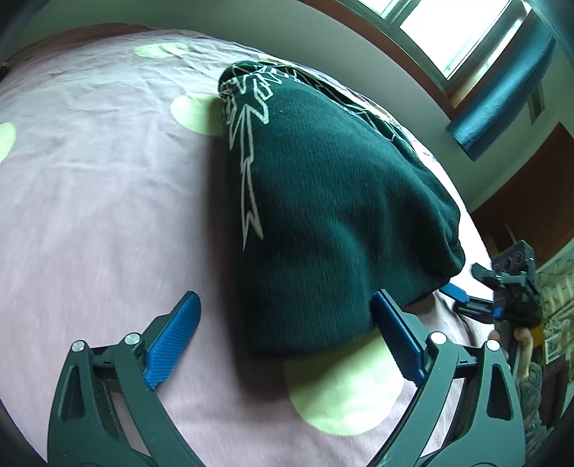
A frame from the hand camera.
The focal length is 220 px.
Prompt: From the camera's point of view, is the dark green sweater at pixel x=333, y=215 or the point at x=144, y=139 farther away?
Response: The point at x=144, y=139

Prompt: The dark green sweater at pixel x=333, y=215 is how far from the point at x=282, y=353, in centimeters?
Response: Approximately 6.0 centimeters

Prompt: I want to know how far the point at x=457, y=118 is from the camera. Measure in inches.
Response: Approximately 29.5 inches

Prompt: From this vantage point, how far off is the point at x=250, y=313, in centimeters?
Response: Approximately 8.6 centimeters

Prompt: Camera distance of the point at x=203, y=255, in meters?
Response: Approximately 0.130 meters

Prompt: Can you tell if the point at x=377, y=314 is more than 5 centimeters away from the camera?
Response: Yes

